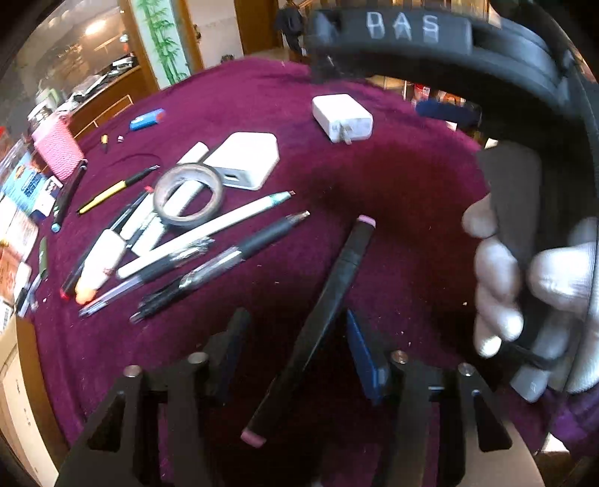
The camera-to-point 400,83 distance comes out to 146.7 centimeters.
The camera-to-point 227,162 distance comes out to 16.3 centimeters.
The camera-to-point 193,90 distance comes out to 34.4 centimeters.
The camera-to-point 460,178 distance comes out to 16.7 centimeters.
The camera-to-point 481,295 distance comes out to 8.6 centimeters.
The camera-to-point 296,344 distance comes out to 11.2 centimeters.
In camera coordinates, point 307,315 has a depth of 12.3 centimeters.
